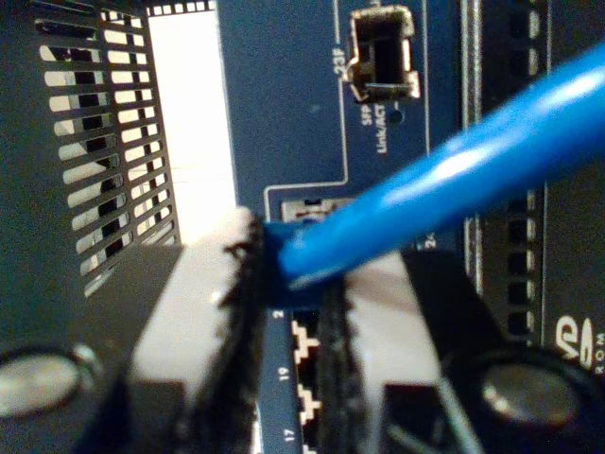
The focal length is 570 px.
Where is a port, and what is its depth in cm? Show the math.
Pixel: (381, 75)
Edge pixels: (352, 56), (410, 51)
Size in the image = √((410 - 352)² + (56 - 51)²) = 58 px
Actual size ≈ 1.1 cm
Depth = focal length · actual size / size in the image = 570 · 1.1 / 58 = 10.8 cm
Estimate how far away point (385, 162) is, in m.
0.114
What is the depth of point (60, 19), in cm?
36.4
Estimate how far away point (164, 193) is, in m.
0.537
